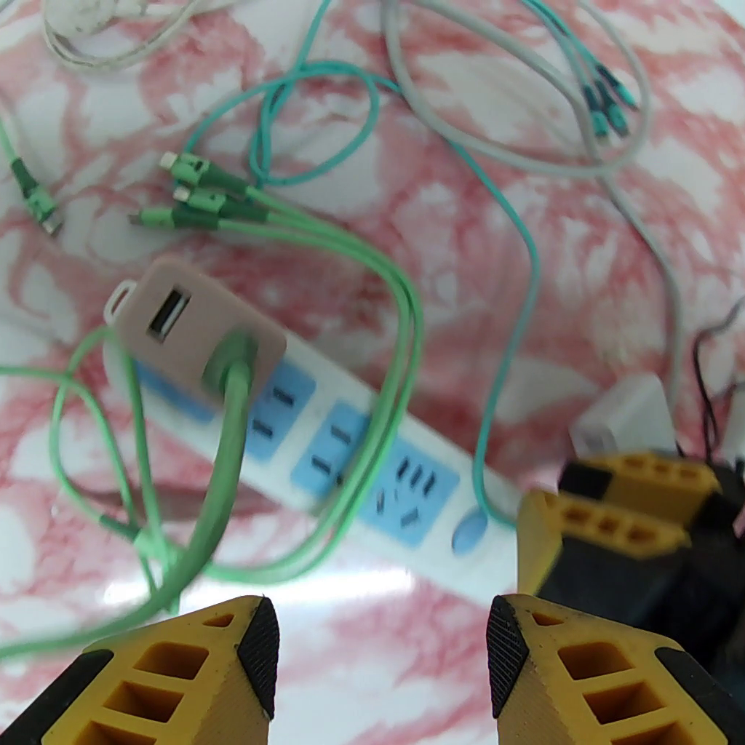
In an unmirrored copy of the camera image, which side of the long white power strip at (420, 518) would the plug at (178, 316) appear on: right or left?
Left
If you flipped this picture across its horizontal axis, on which side of the plug at (178, 316) would the long white power strip at (420, 518) be: right or left?
Right
Suppose you tipped the photo onto its side so its top edge faced right. Which of the long white power strip at (420, 518) or the plug at (178, 316) would sit nearer the right edge?
The plug
